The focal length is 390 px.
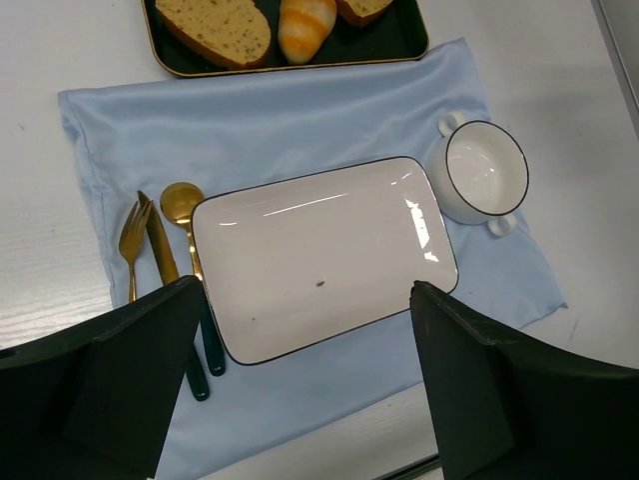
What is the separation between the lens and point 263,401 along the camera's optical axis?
0.36m

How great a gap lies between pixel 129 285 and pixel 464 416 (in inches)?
12.46

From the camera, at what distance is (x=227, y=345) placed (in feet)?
1.10

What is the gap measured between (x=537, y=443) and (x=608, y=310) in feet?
1.80

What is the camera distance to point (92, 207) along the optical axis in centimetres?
34.4

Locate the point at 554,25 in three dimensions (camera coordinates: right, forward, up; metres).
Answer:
(0.345, 0.569, 0.320)

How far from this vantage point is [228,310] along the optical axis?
1.145ft

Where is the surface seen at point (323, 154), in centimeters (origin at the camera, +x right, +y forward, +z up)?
(0.5, 41.6, 9.4)

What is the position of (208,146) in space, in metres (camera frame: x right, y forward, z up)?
(-0.109, 0.385, 0.095)

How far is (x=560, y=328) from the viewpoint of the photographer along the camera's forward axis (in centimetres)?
47.2

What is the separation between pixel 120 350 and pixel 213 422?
0.952ft

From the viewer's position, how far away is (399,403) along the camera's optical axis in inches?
15.60

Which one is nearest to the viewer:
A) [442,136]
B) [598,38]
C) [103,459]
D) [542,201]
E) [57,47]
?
[103,459]

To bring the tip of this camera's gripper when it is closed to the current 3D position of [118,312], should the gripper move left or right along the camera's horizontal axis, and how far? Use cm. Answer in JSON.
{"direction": "left", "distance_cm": 4.7}

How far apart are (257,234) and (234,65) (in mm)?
172

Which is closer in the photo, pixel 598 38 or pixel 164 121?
pixel 164 121

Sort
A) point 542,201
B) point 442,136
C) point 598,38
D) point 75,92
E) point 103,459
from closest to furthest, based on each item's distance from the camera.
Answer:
1. point 103,459
2. point 75,92
3. point 442,136
4. point 542,201
5. point 598,38

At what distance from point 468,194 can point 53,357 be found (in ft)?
1.46

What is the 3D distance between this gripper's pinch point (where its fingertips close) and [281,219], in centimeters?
23.6

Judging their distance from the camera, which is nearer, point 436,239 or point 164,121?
point 164,121

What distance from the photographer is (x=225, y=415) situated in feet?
1.13

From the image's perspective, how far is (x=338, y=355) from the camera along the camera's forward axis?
1.254 ft

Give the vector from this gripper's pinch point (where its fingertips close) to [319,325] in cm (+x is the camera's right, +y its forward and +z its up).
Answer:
(0.6, 22.1, -6.0)

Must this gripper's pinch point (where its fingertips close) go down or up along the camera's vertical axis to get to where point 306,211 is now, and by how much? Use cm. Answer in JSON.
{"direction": "up", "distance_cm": 4.8}

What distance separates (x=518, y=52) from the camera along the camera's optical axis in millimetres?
537

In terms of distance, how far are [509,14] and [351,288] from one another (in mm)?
463

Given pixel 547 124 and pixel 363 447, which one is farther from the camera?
pixel 547 124
